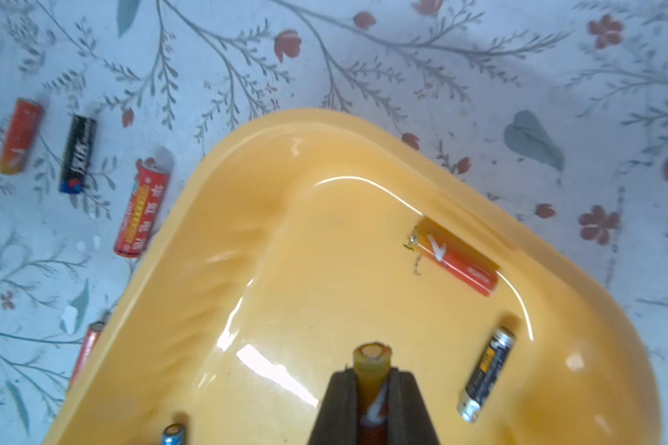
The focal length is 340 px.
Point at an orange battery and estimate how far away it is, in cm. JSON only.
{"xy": [431, 239], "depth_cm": 15.8}
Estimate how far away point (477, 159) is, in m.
0.165
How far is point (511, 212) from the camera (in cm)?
16.2
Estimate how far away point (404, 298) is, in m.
0.170
